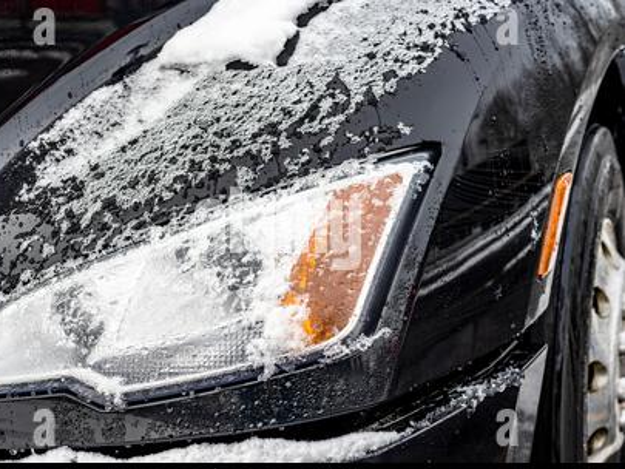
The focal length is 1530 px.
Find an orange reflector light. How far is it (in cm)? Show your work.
Position in the image: (341, 256)
Opposite edges: (306, 334), (380, 178)
Size in pixels = sqrt((380 - 306)**2 + (334 - 178)**2) = 173 px
Real size ~ 21.8 cm
Distance from the camera = focal length * real size / size in pixels = 1530 * 21.8 / 173 = 192.8 cm
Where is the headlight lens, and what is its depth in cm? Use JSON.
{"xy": [201, 292], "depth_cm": 194.8}
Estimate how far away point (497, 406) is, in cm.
201.0
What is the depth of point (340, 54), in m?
2.096
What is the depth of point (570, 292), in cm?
224.8
